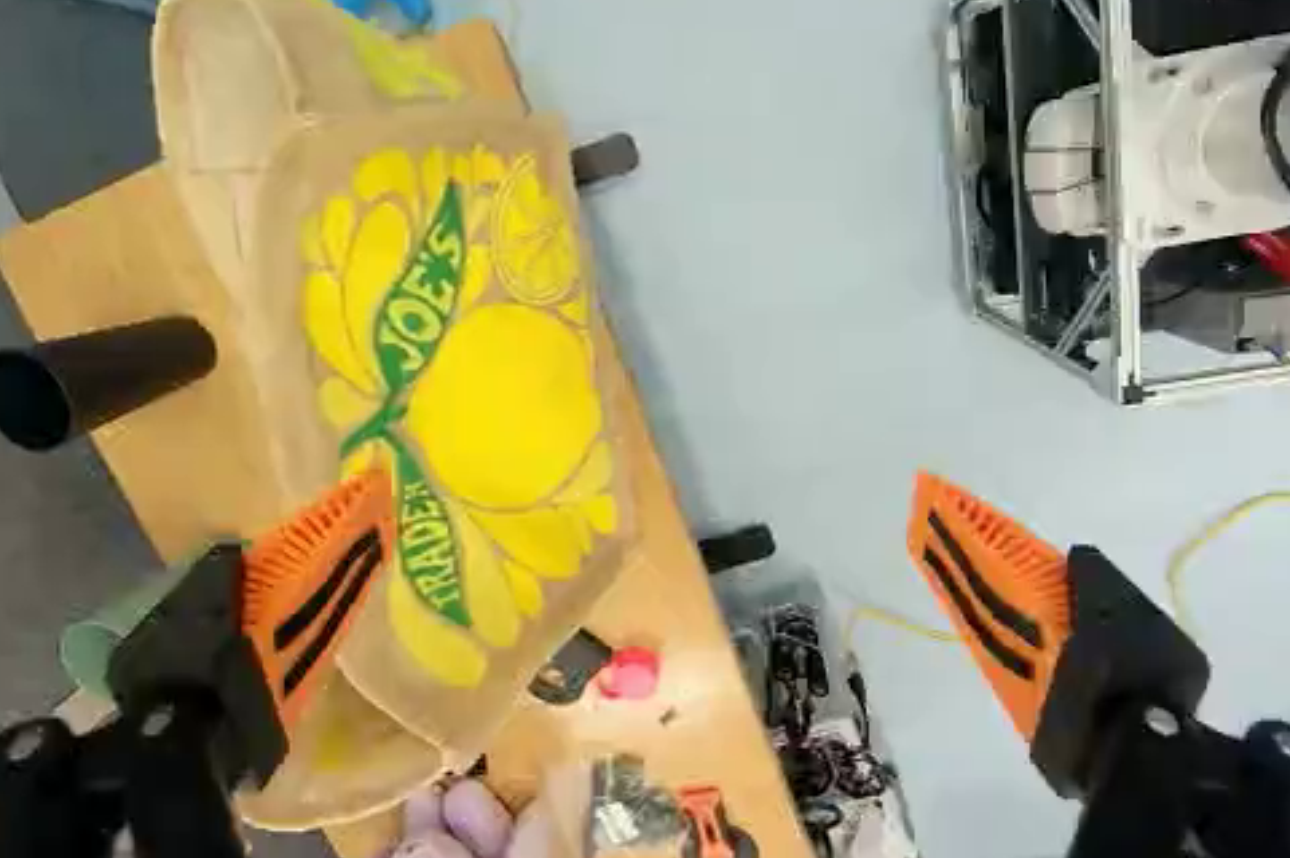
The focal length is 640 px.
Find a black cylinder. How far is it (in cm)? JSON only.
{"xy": [33, 406], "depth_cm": 54.9}
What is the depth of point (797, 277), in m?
1.293
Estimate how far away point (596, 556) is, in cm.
58.7
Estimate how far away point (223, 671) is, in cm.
11.1
